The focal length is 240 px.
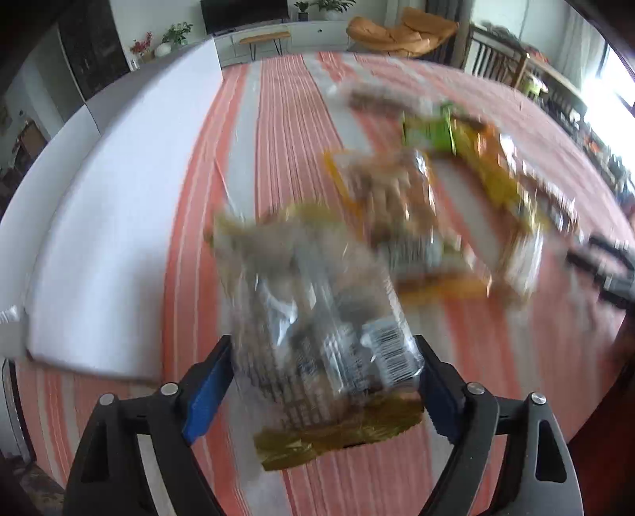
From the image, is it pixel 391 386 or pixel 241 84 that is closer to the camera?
pixel 391 386

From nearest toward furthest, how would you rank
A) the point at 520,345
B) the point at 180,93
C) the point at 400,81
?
the point at 520,345 → the point at 180,93 → the point at 400,81

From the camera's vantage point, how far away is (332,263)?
0.325 feet

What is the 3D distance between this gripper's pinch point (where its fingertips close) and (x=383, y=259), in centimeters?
5.8

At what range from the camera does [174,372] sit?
131 mm

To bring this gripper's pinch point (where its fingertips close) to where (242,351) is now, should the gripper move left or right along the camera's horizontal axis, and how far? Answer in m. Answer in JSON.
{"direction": "left", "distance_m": 0.030}

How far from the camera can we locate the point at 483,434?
0.046 m

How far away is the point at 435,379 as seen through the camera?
0.077m

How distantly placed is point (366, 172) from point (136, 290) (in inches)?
7.07

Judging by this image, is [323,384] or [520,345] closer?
[323,384]

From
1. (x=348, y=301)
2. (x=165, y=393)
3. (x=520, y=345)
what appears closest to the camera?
(x=165, y=393)

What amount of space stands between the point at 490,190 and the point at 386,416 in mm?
217

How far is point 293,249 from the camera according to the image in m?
0.102

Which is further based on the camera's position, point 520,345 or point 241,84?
point 241,84

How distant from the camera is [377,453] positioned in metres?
0.110

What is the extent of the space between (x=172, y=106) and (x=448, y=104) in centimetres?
34.8

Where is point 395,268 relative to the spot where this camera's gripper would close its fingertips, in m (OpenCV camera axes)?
(0.044, -0.037, 0.010)

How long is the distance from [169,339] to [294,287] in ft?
0.365

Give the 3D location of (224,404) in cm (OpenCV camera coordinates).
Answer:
(-5.7, 7.8, 12.3)

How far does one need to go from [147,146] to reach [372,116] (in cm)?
24.2

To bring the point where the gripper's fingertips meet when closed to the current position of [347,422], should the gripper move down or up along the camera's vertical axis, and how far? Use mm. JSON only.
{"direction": "down", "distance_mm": 21}

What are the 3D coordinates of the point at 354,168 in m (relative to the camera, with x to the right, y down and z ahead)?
(0.027, -0.084, 0.182)

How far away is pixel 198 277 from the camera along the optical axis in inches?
6.30

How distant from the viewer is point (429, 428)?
0.114 m

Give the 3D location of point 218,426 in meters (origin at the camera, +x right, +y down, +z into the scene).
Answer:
(-0.062, 0.092, 0.117)

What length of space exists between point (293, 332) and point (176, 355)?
104mm

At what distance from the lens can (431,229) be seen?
144 mm
